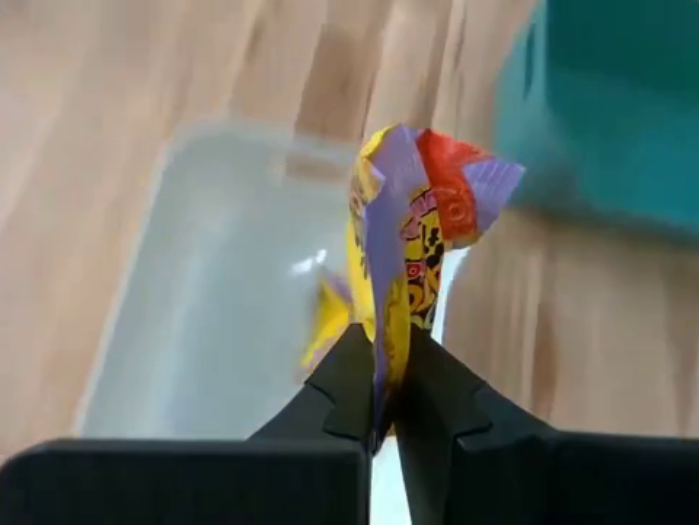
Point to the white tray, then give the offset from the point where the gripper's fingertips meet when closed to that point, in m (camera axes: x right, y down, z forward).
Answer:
(207, 308), offset (-0.085, 0.005, 0.145)

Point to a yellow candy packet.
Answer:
(402, 248)

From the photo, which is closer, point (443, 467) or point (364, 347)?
point (443, 467)

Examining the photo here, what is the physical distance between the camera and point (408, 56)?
1.087 ft

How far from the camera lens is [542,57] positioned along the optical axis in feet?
0.823

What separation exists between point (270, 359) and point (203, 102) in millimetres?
161

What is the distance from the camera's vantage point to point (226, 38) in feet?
0.998

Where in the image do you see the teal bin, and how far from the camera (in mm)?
(657, 117), 360 mm

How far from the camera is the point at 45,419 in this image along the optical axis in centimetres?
22.4

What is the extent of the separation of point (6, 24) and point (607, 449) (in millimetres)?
363

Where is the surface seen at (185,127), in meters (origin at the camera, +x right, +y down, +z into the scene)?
(-0.099, -0.081, 0.281)

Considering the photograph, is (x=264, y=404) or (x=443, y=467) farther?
(x=264, y=404)

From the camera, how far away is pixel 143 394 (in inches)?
9.29

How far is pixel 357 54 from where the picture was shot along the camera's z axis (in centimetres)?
32.3

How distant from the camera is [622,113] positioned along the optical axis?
1.161 feet

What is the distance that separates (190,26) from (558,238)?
277mm

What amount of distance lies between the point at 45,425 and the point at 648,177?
1.342 ft

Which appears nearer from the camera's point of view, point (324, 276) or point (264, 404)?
point (264, 404)

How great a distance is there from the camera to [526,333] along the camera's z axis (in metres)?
0.292

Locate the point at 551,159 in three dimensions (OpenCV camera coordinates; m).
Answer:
(0.107, -0.054, 0.252)
